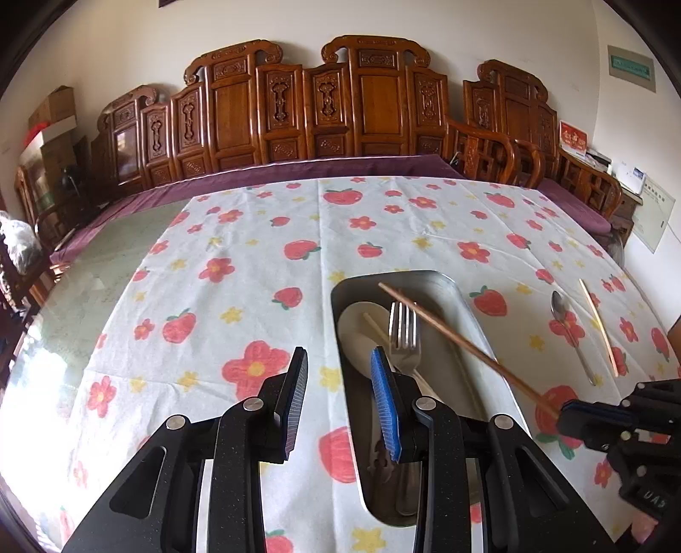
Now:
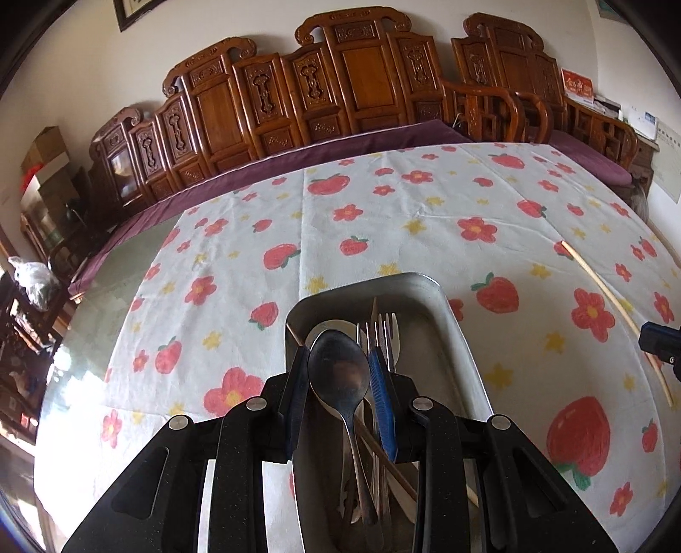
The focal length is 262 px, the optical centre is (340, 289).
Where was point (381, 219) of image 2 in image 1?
[392, 232]
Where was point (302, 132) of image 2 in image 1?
[309, 146]
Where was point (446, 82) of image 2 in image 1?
[451, 120]
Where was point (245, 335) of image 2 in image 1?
[268, 313]
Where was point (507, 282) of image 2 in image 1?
[498, 294]
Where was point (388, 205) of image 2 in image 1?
[398, 221]
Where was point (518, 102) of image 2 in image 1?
[516, 149]
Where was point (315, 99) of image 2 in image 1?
[326, 116]
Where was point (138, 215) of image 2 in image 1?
[132, 197]
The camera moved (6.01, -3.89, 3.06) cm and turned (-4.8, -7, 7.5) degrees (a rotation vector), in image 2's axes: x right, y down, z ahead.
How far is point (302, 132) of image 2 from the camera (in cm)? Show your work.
Match in image 1: (309, 146)
Lens distortion: too large to triangulate
Depth by eye ≈ 100.7 cm
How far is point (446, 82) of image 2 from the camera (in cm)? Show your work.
Match in image 1: (451, 120)
Lens distortion: too large to triangulate
Depth by eye ≈ 79.1 cm
